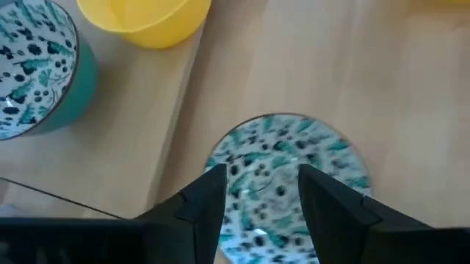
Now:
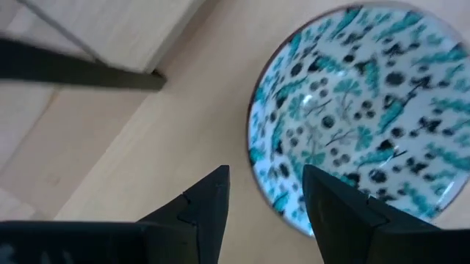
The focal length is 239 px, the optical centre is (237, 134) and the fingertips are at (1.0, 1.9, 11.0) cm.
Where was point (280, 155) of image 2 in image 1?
[253, 230]
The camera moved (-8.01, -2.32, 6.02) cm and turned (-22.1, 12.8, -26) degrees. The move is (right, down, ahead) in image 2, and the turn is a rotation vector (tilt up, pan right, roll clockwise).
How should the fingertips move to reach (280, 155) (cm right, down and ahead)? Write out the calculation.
Same point in image 1: (253, 230)
Lens distortion: small
With the camera's turn undone = (253, 230) rotated by (22.1, -12.8, 26) degrees = (179, 122)
Shift in x = 179 − 280 = -101 px
Pixels from centre = 179 − 237 = -58 px
Depth = (focal length × move right − pixels from centre × move ahead) / shift = (239 × (-8.01) − (-58) × 6.02) / (-101) = (-1914.39 − (-349.16)) / (-101) = -1565.23 / (-101) = 15.5 cm
Right of the camera = (x − centre x) × depth / focal length = (280 − 237) × 15.5 / 239 = 2.8 cm
Down from the camera = (y − centre y) × depth / focal length = (155 − 134) × 15.5 / 239 = 1.4 cm
Offset = (right, down, depth) − fingertips = (2.8, 1.4, 15.5) − (1.0, 1.9, 11.0) = (1.8, -0.5, 4.5) cm
Is that point where the fingertips would close? no
